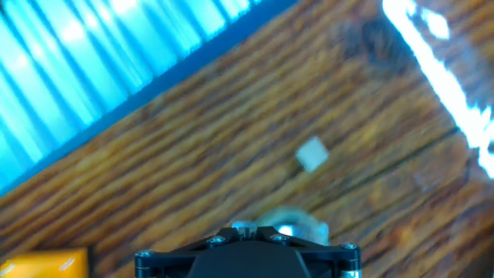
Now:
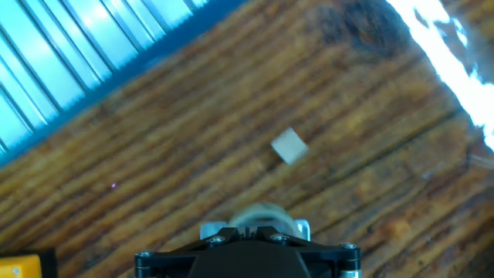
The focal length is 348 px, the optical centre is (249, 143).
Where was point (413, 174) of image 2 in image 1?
[419, 185]
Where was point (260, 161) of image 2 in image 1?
[283, 168]
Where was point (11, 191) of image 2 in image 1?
[58, 188]
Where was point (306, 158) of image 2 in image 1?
[326, 167]
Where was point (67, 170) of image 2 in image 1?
[110, 169]
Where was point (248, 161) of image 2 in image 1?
[274, 167]
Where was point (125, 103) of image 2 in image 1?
[165, 110]
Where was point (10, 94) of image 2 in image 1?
[60, 99]
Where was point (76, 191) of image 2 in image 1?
[117, 189]
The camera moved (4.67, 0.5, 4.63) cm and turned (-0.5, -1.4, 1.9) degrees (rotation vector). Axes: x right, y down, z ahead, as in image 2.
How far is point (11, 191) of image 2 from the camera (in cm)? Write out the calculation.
Same point in image 1: (58, 188)
Lens distortion: small
Corrected for the turn = (58, 188) rotated by (0.5, 1.4, -1.9) degrees = (71, 190)
Disparity in x = 71 − 11 = 60 px
Pixels from centre = 71 − 249 = -178 px
Depth = (focal length × move right − pixels from centre × move ahead) / disparity = (348 × 4.67 − (-178) × 4.63) / 60 = (1625.16 − (-824.14)) / 60 = 2449.3 / 60 = 40.8 cm
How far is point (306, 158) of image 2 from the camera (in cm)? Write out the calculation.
Same point in image 1: (326, 167)
Lens distortion: small
Corrected for the turn = (326, 167) rotated by (0.5, 1.4, -1.9) degrees = (336, 161)
Disparity in x = 336 − 306 = 30 px
Pixels from centre = 336 − 249 = 87 px
Depth = (focal length × move right − pixels from centre × move ahead) / disparity = (348 × 4.67 − 87 × 4.63) / 30 = (1625.16 − 402.81) / 30 = 1222.35 / 30 = 40.7 cm
